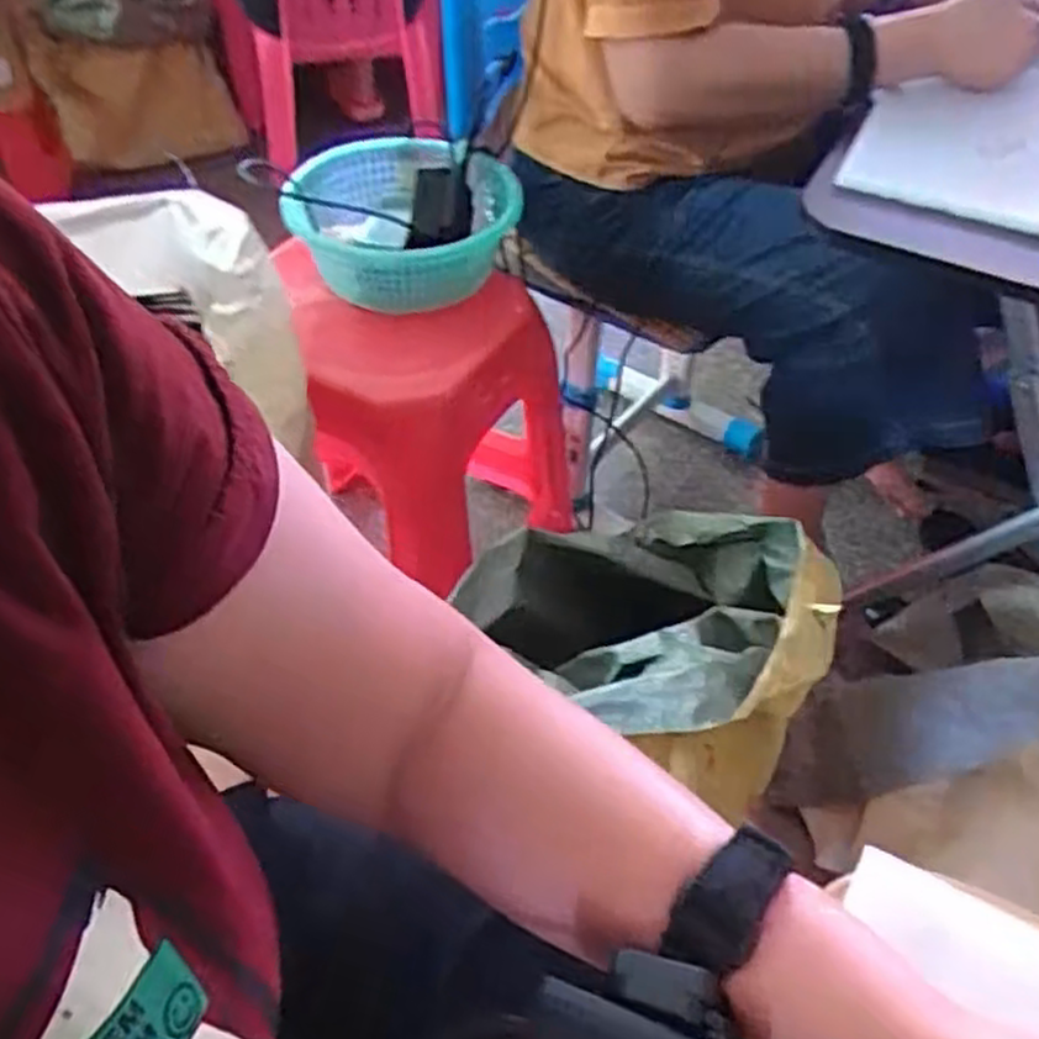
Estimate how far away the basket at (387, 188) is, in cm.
99.9
